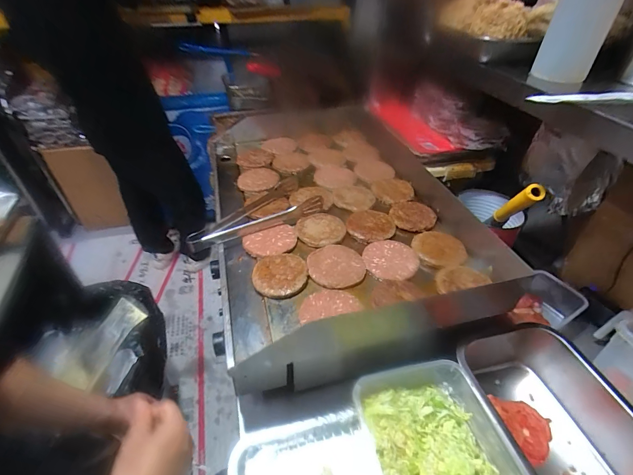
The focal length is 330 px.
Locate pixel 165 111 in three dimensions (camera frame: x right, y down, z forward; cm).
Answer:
(-63.6, -52.9, 139.9)

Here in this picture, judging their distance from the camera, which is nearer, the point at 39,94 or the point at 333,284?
the point at 333,284

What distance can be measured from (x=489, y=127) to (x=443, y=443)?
24.81 inches

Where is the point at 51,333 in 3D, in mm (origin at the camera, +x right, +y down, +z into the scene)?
(-756, 273, 948)

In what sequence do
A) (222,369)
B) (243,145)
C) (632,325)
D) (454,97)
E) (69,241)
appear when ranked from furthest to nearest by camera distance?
(69,241), (222,369), (243,145), (454,97), (632,325)

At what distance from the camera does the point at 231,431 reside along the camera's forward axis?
1.19 meters

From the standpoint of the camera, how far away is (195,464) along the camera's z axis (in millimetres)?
1087

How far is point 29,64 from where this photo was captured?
1.34m

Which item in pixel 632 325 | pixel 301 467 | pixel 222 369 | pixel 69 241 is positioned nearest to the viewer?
pixel 301 467

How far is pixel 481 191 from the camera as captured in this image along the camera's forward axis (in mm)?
779

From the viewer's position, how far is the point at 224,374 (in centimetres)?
133.8

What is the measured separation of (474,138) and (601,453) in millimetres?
622

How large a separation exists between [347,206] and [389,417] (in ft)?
1.37

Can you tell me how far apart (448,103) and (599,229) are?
42.0cm

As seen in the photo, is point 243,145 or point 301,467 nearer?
point 301,467

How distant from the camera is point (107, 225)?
180.3 cm

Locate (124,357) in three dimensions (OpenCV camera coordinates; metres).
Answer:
(-0.480, 0.299, 0.830)

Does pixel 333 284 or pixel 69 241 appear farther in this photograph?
pixel 69 241

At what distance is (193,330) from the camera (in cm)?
147.4

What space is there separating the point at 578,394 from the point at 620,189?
0.37 m

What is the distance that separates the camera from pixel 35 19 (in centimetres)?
111.4

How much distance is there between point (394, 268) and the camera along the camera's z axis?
597 millimetres

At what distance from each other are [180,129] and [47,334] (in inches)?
37.64
